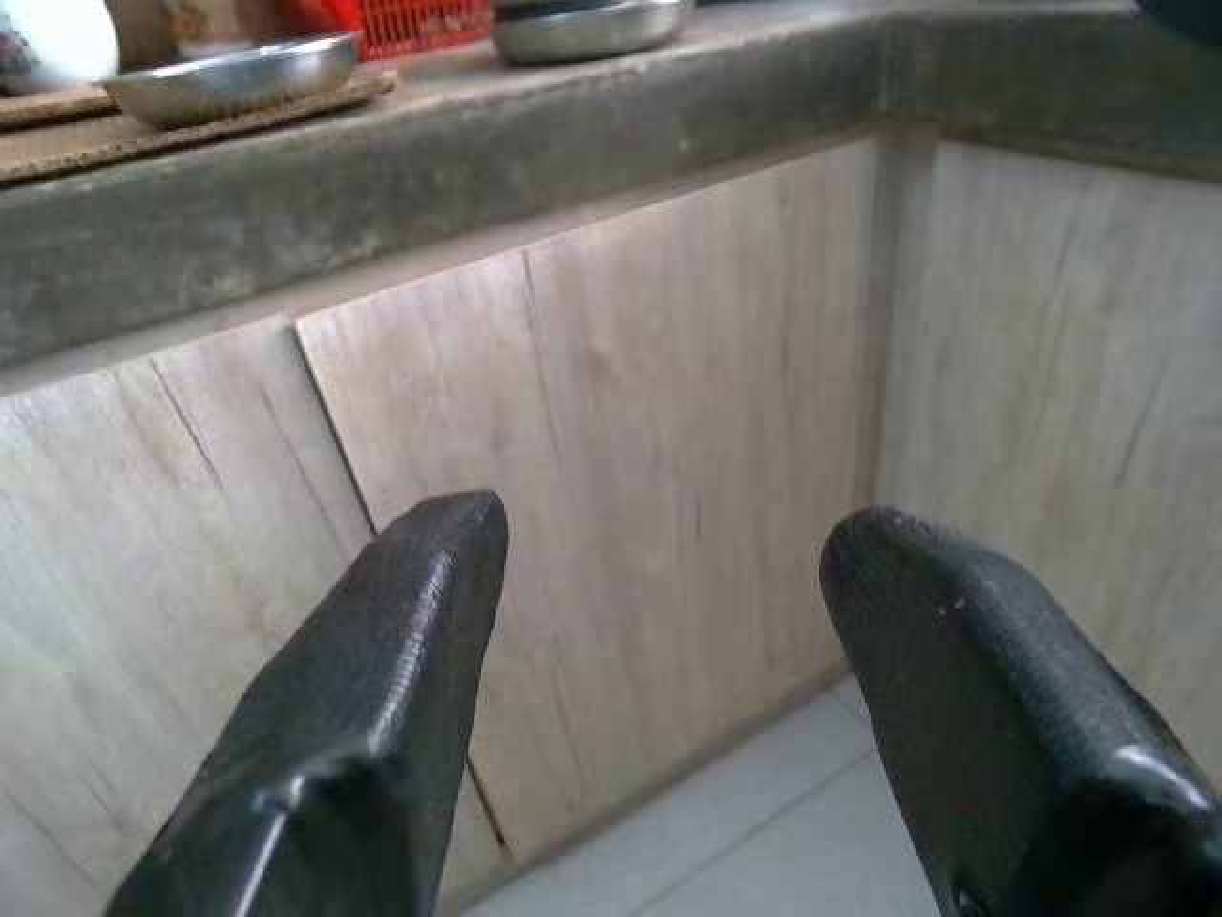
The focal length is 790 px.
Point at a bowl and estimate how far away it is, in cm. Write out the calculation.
Location: (205, 90)
Edges: (122, 106), (356, 59)
Apparent size = sqrt((356 - 122)**2 + (106 - 59)**2) = 239 px
Actual size ~ 13.6 cm
Distance from the camera = focal length * actual size / apparent size = 790 * 13.6 / 239 = 45.0 cm
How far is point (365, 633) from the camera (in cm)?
6.7
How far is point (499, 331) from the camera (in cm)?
55.9
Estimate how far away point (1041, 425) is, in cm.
65.6
